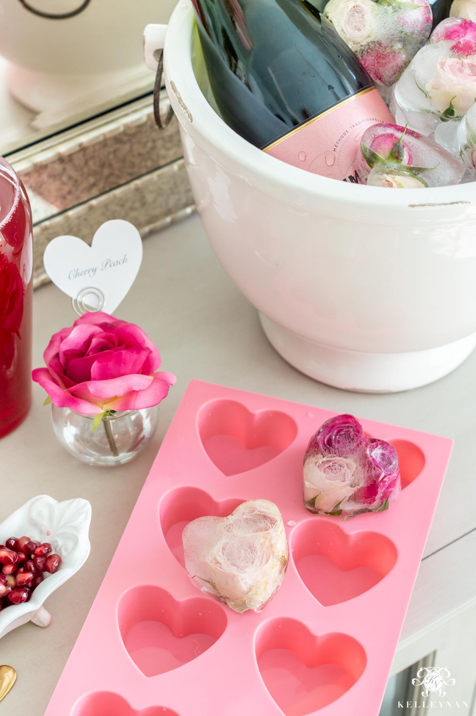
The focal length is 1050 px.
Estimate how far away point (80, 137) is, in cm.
78.1
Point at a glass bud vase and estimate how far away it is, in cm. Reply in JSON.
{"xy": [106, 435], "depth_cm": 71.0}
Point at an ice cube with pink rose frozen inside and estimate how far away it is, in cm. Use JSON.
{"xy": [406, 159], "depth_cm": 61.2}
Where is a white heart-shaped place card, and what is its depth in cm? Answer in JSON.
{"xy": [96, 265], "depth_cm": 70.1}
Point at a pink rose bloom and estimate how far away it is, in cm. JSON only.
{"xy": [102, 367], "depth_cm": 63.0}
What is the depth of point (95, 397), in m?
0.637
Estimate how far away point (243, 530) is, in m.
0.618
